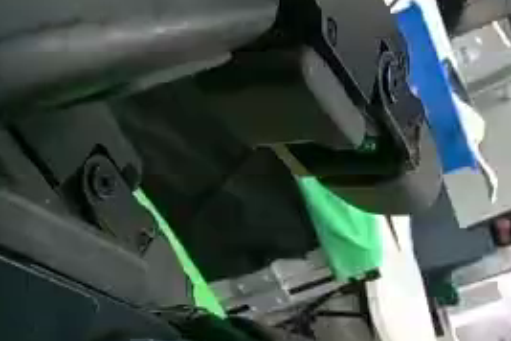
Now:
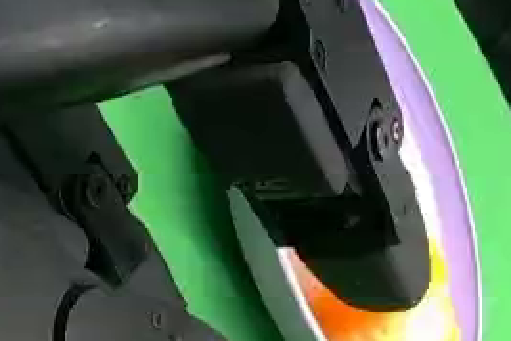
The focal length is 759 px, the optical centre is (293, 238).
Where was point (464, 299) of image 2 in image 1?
out of view
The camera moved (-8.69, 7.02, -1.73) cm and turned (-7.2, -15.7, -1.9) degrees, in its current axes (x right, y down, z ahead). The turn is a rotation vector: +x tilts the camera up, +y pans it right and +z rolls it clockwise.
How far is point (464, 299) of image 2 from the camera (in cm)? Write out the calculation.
Match in image 1: out of view, so can't triangulate
Estimated depth ~ 36.9 cm
